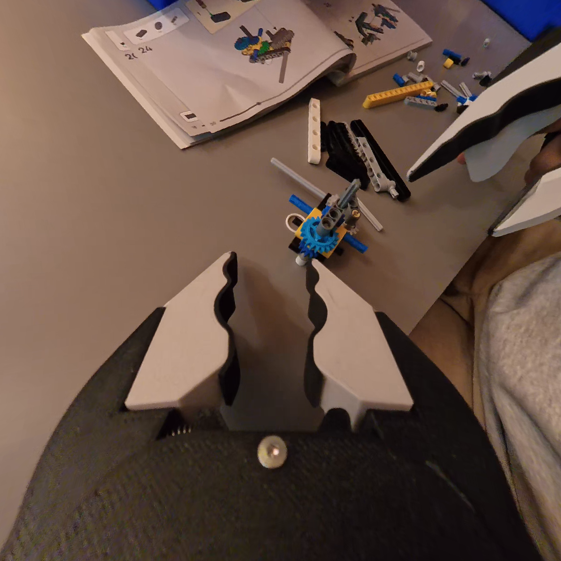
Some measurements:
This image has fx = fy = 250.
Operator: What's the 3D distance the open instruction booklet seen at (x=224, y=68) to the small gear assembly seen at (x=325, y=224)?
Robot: About 17.5 centimetres.
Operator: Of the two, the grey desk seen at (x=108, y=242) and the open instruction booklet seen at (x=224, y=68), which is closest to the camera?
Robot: The grey desk.
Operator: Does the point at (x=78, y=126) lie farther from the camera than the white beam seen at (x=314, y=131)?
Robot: No.
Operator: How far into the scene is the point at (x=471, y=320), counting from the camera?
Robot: About 24.5 centimetres.
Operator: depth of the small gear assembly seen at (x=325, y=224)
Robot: About 13.6 centimetres.
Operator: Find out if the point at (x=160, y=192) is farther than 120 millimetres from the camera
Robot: Yes.
